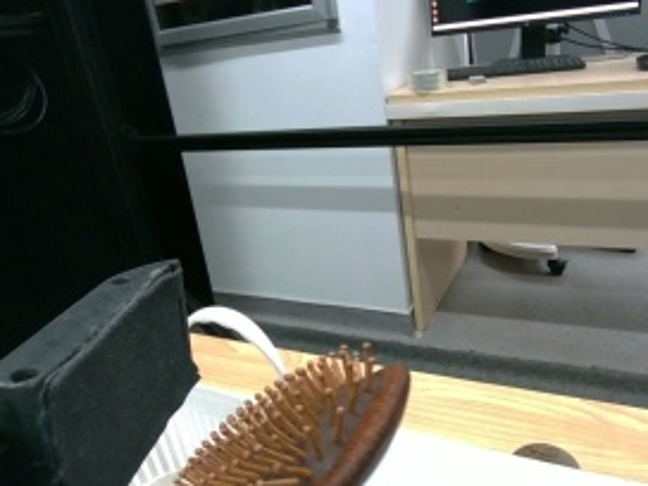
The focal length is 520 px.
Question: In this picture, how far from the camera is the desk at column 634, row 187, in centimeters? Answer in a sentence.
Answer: From where the picture was taken, the desk at column 634, row 187 is about 117 centimeters away.

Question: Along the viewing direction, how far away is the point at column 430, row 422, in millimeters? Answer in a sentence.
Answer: The distance between the lens and the point at column 430, row 422 is 421 millimeters.

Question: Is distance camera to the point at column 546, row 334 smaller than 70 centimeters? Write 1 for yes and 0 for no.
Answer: 0

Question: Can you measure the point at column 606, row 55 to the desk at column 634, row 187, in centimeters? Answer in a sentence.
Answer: The segment joining the point at column 606, row 55 and the desk at column 634, row 187 has a length of 56 centimeters.

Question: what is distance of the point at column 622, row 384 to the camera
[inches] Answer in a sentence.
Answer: Relative to the camera, the point at column 622, row 384 sits at a depth of 49 inches.

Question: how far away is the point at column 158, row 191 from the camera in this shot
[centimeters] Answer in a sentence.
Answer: Measured from the camera, the point at column 158, row 191 is 155 centimeters away.

